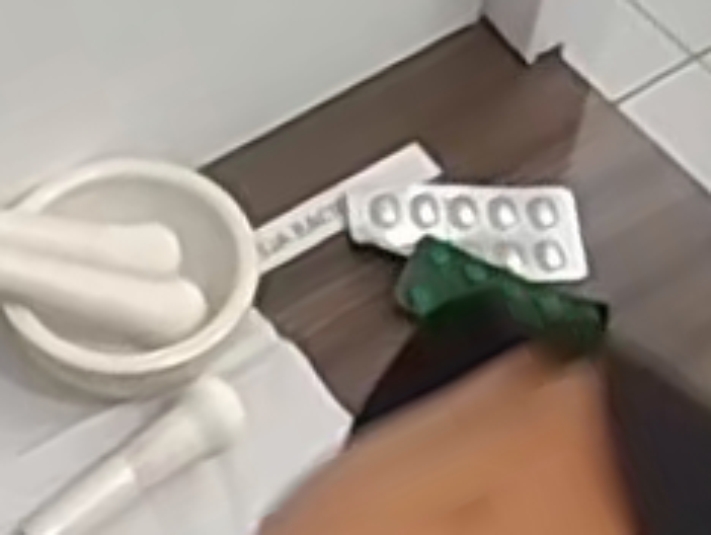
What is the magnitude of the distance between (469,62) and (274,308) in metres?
0.164

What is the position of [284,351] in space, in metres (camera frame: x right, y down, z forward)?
(-0.028, 0.033, 0.726)

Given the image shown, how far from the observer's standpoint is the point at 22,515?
670 millimetres

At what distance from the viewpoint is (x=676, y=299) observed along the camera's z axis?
76.0cm

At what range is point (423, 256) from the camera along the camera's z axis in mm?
759

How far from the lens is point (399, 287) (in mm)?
749

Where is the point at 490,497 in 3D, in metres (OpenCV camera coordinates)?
(0.015, 0.026, 0.215)

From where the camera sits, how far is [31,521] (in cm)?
66.7

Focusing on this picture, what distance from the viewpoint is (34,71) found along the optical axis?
0.693 m

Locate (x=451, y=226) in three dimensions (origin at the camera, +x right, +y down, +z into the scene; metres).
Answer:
(0.040, -0.017, 0.773)

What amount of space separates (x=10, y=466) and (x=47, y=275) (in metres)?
0.071

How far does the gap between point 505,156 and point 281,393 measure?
169 millimetres

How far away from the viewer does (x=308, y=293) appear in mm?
754

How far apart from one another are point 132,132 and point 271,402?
119 millimetres

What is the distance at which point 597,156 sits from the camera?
80.8cm

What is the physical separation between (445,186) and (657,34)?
3.915 feet

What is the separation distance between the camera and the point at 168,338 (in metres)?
0.703
